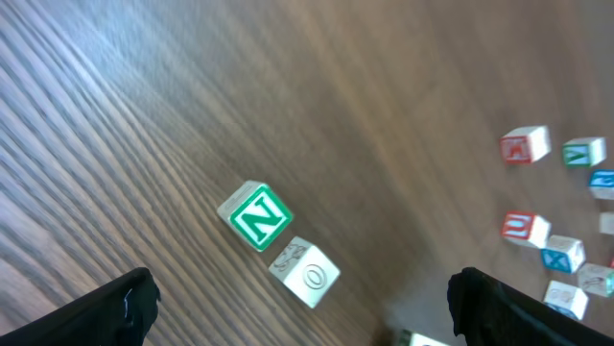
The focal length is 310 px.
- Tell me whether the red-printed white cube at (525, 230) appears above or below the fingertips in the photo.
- The red-printed white cube at (525, 230) appears above the fingertips in the photo.
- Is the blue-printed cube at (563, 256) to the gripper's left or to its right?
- Right, as far as I can tell.
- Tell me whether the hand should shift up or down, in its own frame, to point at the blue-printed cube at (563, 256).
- For pointing at the blue-printed cube at (563, 256), the required vertical shift in the gripper frame is down.
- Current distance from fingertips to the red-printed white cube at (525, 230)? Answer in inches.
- The red-printed white cube at (525, 230) is 12.8 in away.
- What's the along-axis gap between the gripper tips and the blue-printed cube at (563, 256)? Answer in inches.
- Estimated 8.4 in.
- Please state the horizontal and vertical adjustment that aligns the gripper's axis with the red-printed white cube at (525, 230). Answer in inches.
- To line the gripper up with the red-printed white cube at (525, 230) in its own frame, it should move 9.0 in to the right and 4.9 in down.
